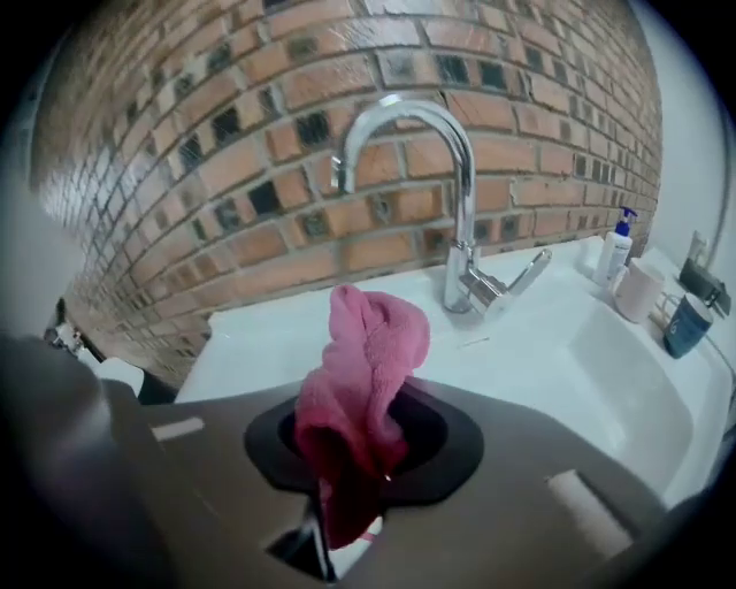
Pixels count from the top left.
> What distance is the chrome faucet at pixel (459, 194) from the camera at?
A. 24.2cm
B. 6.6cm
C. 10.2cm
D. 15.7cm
D. 15.7cm
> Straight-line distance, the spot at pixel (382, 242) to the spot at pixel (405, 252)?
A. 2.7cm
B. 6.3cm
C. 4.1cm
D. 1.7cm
C. 4.1cm
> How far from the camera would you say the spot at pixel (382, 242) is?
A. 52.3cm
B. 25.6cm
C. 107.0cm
B. 25.6cm
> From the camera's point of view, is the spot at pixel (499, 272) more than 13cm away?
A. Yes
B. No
A. Yes
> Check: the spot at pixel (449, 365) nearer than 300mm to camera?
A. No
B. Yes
B. Yes
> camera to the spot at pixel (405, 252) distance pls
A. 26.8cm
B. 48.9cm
A. 26.8cm
